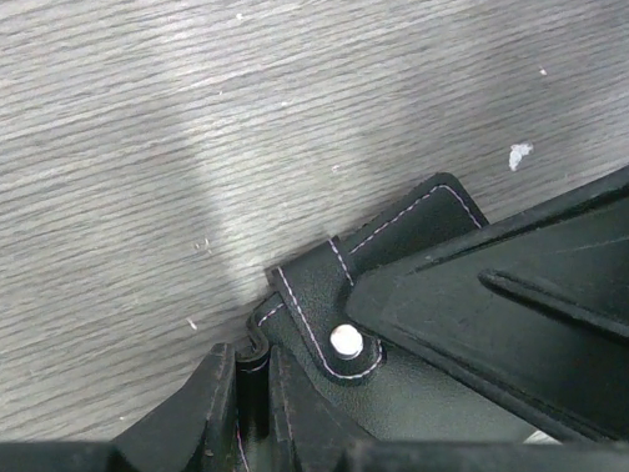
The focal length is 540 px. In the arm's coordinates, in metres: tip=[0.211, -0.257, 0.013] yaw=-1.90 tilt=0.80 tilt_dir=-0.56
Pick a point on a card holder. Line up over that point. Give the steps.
Card holder: pixel (397, 224)
Going straight down, the gripper lands at: (247, 361)
Offset right in the picture ≈ 0.042 m
Offset up in the picture ≈ 0.038 m
Picture right, in the arm's axes = (cos(yaw), sin(yaw)) = (cos(-1.90), sin(-1.90)) = (-0.323, -0.946)
Picture up, in the arm's axes = (-sin(yaw), cos(yaw)) = (0.946, -0.323)
Move = offset right × picture right + offset up × picture up = 0.042 × (-0.323, -0.946) + 0.038 × (0.946, -0.323) = (0.022, -0.052) m
Target = tip + move = (0.211, -0.257) + (0.022, -0.052) = (0.233, -0.309) m
Distance to move = √(0.022² + (-0.052)²) = 0.056 m
Lined up before the move (within 0.02 m)? 0.056 ≥ 0.02, so no
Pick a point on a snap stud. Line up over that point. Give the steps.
Snap stud: pixel (345, 340)
Going straight down, the gripper lands at: (247, 361)
Offset right in the picture ≈ 0.024 m
Offset up in the picture ≈ 0.006 m
Picture right, in the arm's axes = (cos(yaw), sin(yaw)) = (cos(-1.90), sin(-1.90)) = (-0.323, -0.946)
Picture up, in the arm's axes = (-sin(yaw), cos(yaw)) = (0.946, -0.323)
Move = offset right × picture right + offset up × picture up = 0.024 × (-0.323, -0.946) + 0.006 × (0.946, -0.323) = (-0.002, -0.025) m
Target = tip + move = (0.211, -0.257) + (-0.002, -0.025) = (0.209, -0.282) m
Distance to move = √((-0.002)² + (-0.025)²) = 0.025 m
Lined up before the move (within 0.02 m)? 0.025 ≥ 0.02, so no
